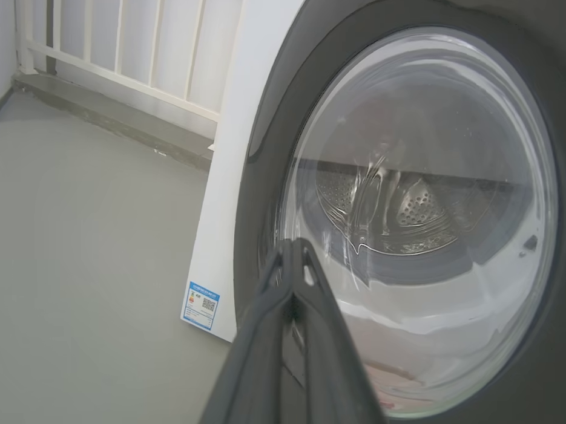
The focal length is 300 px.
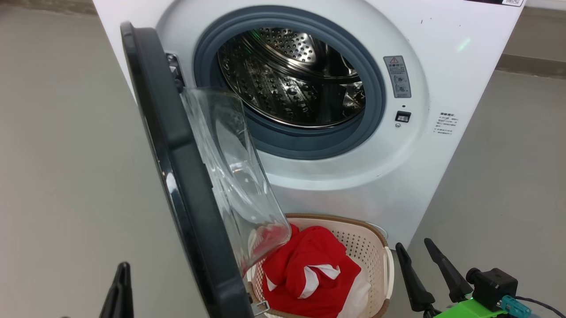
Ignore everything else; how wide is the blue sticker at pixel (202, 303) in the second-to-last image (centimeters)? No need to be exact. 7
